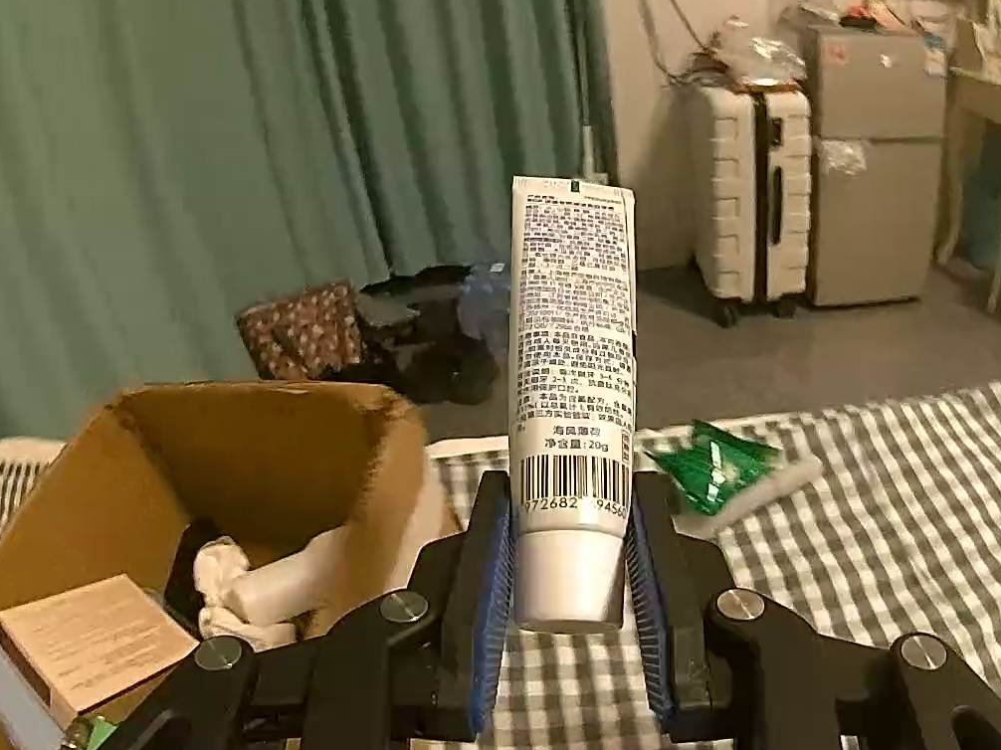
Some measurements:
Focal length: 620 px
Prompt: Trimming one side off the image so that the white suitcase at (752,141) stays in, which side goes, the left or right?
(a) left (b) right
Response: (a)

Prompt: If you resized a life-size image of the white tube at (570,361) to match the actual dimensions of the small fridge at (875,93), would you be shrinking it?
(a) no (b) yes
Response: (a)

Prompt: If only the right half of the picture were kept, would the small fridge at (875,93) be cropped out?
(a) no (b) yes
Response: (a)

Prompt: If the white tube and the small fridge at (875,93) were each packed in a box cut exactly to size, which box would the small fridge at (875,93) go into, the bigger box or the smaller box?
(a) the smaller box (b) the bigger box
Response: (b)

